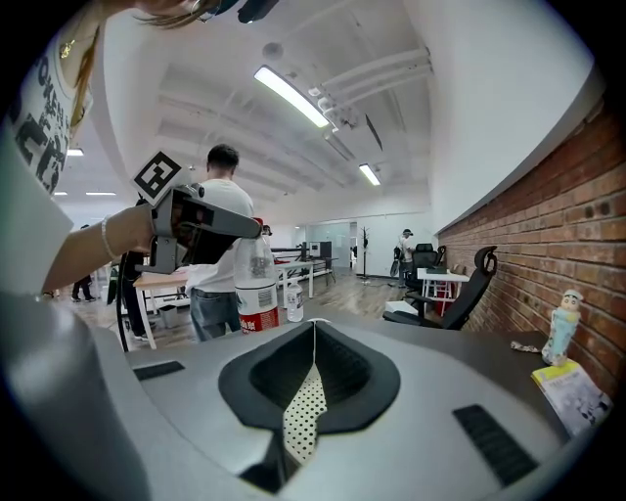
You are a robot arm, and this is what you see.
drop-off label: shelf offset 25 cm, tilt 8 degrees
how far is it the surface at column 280, row 117 to the bottle at column 255, row 286
Reply in plain English.
As the crow flies, the surface at column 280, row 117 to the bottle at column 255, row 286 is 3.25 m.

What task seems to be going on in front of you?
Handling a plastic bottle with a gripper.

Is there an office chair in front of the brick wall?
Yes, a dark office chair stands near the brick wall.

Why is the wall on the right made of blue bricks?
The bricks on the right aren't blue; they are reddish-brown.

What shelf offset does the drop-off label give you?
The label gives a shelf offset of 25 cm.

Check if the surface at column 273, row 215 is closer to camera than the surface at column 334, row 165.
No.

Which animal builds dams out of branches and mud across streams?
Beavers build dams across streams from branches and mud.

At what distance from the camera does the bottle at column 255, row 286 appear? Reply in plain English.
The camera sees the bottle at column 255, row 286 at a depth of 0.21 m.

